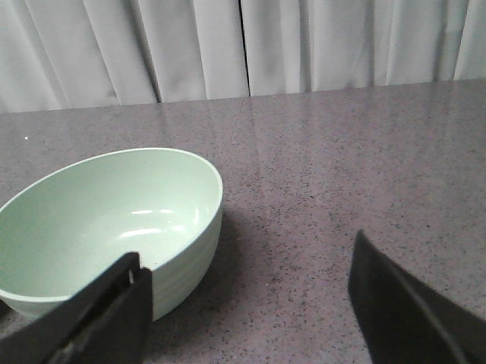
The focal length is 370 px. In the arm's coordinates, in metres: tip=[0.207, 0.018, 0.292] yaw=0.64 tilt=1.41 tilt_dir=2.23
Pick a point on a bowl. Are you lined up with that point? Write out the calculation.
Bowl: at (149, 201)
Going straight down, the gripper lands: below the picture
Error right in the picture ≈ -0.124 m
Error up in the picture ≈ 0.255 m
Picture right, in the arm's axes = (cos(yaw), sin(yaw)) = (cos(0.64), sin(0.64)) = (0.802, 0.597)
Picture up, in the arm's axes = (-sin(yaw), cos(yaw)) = (-0.597, 0.802)
Move = error right × picture right + error up × picture up = -0.124 × (0.802, 0.597) + 0.255 × (-0.597, 0.802) = (-0.252, 0.130) m
Target = tip + move = (0.207, 0.018) + (-0.252, 0.130) = (-0.045, 0.148) m
Distance to move = √((-0.252)² + 0.130²) = 0.284 m
Lined up (within 0.02 m)? 0.284 ≥ 0.02, so no
